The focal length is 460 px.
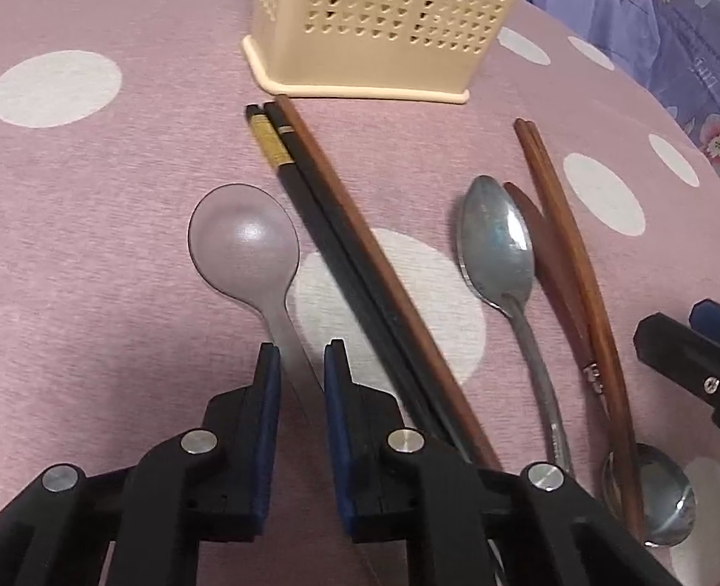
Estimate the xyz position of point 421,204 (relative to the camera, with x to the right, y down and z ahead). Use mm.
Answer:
(27, -37, 192)

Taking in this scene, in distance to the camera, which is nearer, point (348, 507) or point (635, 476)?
point (348, 507)

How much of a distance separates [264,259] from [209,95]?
0.334ft

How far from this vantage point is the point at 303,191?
167 mm

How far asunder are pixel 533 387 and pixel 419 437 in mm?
92

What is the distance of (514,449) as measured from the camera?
14.2 cm

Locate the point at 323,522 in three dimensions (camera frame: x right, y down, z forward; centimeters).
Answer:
(-0.8, 6.3, 11.3)

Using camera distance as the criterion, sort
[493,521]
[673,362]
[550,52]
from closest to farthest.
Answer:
1. [493,521]
2. [673,362]
3. [550,52]

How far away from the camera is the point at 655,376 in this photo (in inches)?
7.23

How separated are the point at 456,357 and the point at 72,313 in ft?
0.416

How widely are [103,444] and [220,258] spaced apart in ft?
0.227

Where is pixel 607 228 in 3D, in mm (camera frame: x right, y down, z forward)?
(144, -33, 234)

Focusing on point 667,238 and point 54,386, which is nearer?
point 54,386

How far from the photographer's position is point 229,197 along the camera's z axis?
15.2cm

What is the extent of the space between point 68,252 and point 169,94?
0.323ft

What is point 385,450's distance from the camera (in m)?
0.080

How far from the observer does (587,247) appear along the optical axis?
21.7 cm

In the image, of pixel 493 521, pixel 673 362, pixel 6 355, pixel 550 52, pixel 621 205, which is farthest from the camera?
pixel 550 52

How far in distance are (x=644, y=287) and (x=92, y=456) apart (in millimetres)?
260

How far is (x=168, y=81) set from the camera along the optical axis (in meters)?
0.189

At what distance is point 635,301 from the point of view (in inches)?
8.18

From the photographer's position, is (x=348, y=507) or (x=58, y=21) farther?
(x=58, y=21)

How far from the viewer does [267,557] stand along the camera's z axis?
0.103 m
